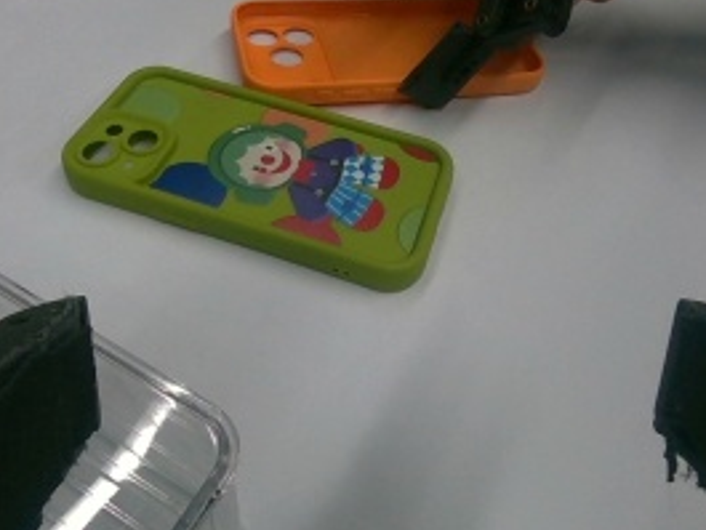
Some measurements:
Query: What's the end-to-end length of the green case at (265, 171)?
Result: 14.9 cm.
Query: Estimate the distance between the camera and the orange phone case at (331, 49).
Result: 29.9 cm.
